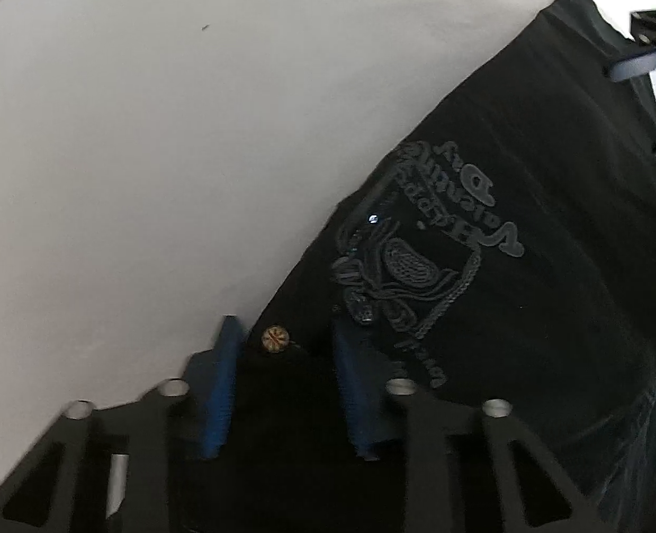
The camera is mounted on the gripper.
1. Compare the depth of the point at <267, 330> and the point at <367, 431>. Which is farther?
point at <267, 330>
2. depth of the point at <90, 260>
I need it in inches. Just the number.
4.2
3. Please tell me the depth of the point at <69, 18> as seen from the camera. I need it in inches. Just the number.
5.5
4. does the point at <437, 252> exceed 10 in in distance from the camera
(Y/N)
N
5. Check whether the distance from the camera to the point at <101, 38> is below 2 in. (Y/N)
N
